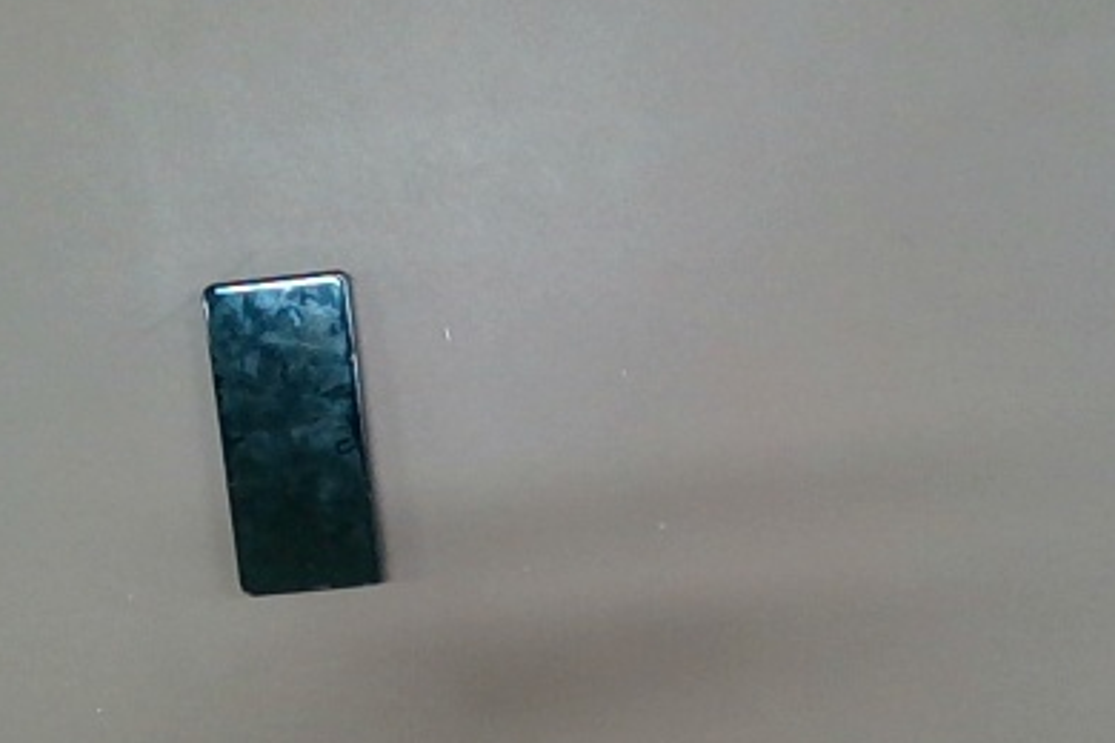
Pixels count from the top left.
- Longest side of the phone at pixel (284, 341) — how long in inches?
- 6.2 inches
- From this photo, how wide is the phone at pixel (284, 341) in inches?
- 2.9 inches
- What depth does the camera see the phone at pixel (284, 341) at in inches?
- 21.5 inches
